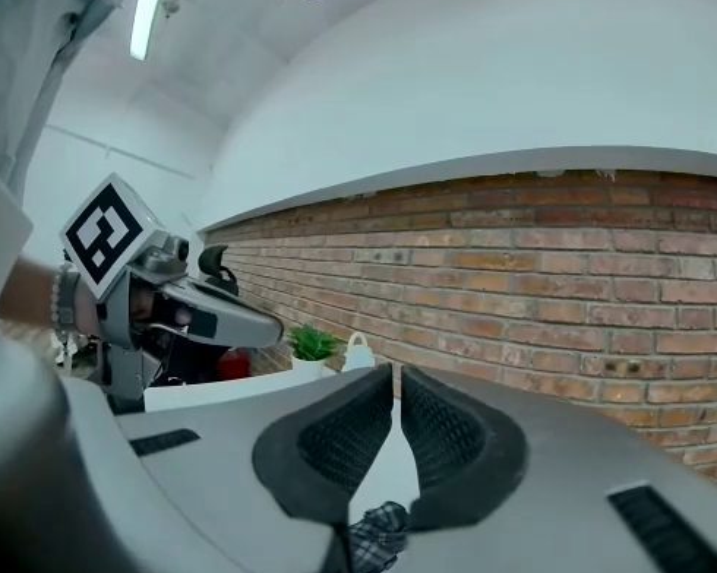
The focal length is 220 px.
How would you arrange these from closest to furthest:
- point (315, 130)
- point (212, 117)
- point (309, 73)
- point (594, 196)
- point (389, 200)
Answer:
point (594, 196) < point (389, 200) < point (315, 130) < point (309, 73) < point (212, 117)

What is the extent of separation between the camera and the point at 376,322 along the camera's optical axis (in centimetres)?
76.5

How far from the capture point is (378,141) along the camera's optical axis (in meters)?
0.63

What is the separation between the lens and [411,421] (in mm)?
96

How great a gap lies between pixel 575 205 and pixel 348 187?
2.389ft

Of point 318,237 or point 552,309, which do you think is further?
point 318,237

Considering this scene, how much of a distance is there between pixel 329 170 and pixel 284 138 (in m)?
0.63

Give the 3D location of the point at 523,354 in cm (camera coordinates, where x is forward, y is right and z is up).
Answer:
(45.1, 39.4, -18.2)

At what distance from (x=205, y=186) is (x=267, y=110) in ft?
6.38

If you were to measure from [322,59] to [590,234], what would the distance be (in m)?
1.76

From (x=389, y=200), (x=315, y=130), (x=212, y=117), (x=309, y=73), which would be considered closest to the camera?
(x=389, y=200)

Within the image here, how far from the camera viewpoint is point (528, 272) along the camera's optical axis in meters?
0.45

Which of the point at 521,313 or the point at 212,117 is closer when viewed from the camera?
the point at 521,313

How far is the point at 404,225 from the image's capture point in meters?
0.72

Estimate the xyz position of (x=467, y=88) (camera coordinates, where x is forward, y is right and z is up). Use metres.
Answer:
(0.423, 0.292, 0.556)

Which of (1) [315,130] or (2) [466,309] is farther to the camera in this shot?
(1) [315,130]

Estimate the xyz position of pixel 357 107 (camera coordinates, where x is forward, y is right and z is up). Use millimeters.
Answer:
(714, -26, 708)

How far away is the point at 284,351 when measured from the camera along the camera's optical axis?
1158mm

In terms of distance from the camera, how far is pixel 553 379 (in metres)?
0.40

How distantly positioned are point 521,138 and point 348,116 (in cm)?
67.9

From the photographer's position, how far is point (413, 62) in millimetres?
546

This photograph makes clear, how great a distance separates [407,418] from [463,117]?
2.166 feet

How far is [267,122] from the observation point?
1416mm
